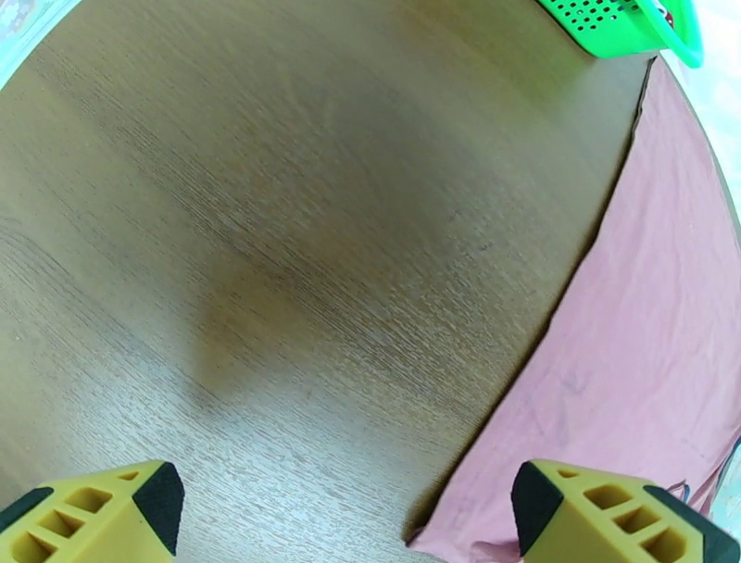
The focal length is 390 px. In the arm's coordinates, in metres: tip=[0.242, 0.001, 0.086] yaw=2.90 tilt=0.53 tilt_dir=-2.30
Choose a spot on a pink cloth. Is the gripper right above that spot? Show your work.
Pink cloth: at (629, 388)
Going straight down, the gripper lands at: (310, 399)
Gap right in the image ≈ 0.237 m
Gap up in the image ≈ -0.026 m, after correcting for the viewing angle (in raw pixels, the point is above the landing spot)
Image right, in the arm's axes = (cos(yaw), sin(yaw)) = (cos(2.90), sin(2.90)) = (-0.971, 0.239)
Image up, in the arm's axes = (-sin(yaw), cos(yaw)) = (-0.239, -0.971)
Move = gap right * image right + gap up * image up = 0.237 * (-0.971, 0.239) + (-0.026) * (-0.239, -0.971) = (-0.224, 0.082) m
Target = tip + move = (0.242, 0.001) + (-0.224, 0.082) = (0.018, 0.083) m
Length of the move = sqrt((-0.224)^2 + 0.082^2) = 0.239 m
Lined up (within 0.02 m)? 0.239 >= 0.02, so no
